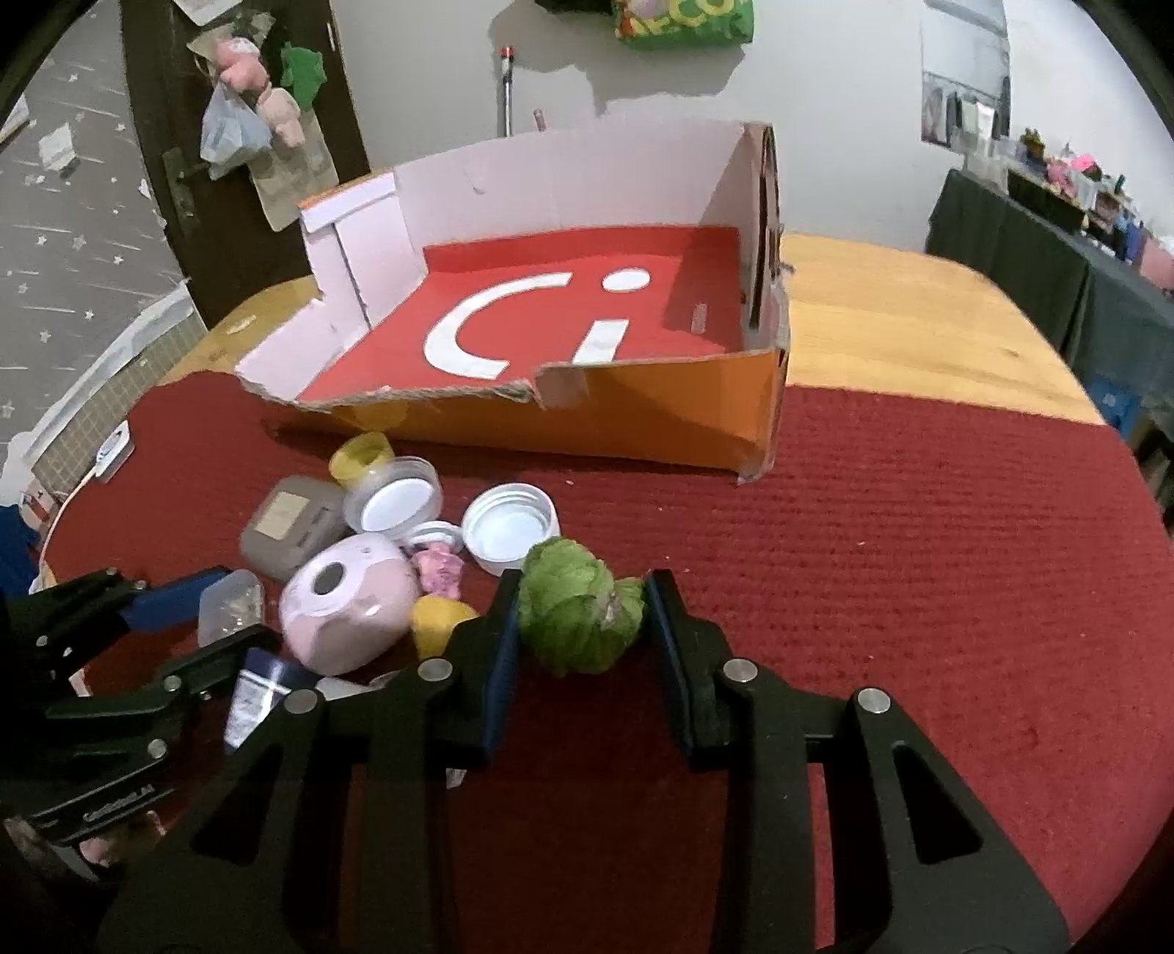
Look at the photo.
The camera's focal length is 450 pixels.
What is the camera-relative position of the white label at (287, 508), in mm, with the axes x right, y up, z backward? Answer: (-123, -17, -160)
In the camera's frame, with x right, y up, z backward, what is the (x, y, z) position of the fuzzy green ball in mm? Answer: (-1, -33, -98)
